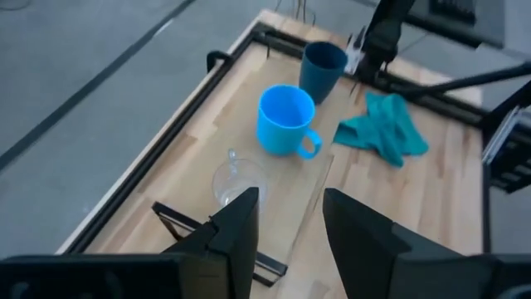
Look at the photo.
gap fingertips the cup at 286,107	36.3 cm.
